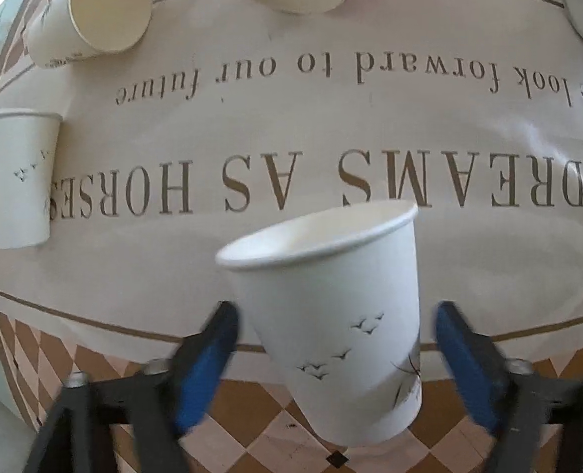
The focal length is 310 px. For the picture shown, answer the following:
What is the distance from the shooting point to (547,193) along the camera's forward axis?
124 millimetres

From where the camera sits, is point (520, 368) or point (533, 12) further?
point (533, 12)

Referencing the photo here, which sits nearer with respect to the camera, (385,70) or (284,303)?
(284,303)

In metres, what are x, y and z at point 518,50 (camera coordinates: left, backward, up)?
(-0.130, -0.117, 0.111)

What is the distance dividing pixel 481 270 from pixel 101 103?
255 mm

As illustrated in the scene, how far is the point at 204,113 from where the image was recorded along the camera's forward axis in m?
0.153

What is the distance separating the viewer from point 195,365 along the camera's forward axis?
74 millimetres

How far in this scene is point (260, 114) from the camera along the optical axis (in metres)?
0.148

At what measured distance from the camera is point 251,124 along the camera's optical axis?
5.87 inches

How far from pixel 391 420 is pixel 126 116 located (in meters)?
0.211

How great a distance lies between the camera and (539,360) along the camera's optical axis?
131 millimetres

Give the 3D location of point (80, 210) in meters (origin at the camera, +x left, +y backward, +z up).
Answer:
(0.149, -0.175, 0.016)

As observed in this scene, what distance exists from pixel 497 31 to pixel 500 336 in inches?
7.14

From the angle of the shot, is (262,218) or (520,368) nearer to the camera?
(520,368)

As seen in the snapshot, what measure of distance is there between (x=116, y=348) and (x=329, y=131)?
0.196 metres

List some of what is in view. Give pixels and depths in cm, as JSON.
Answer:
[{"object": "counter", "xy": [432, 472], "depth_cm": 14.8}, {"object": "lettered cloth", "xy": [482, 233], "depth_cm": 13.3}]

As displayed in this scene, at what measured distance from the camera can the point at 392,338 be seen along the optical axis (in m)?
0.081

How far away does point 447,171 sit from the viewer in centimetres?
13.4
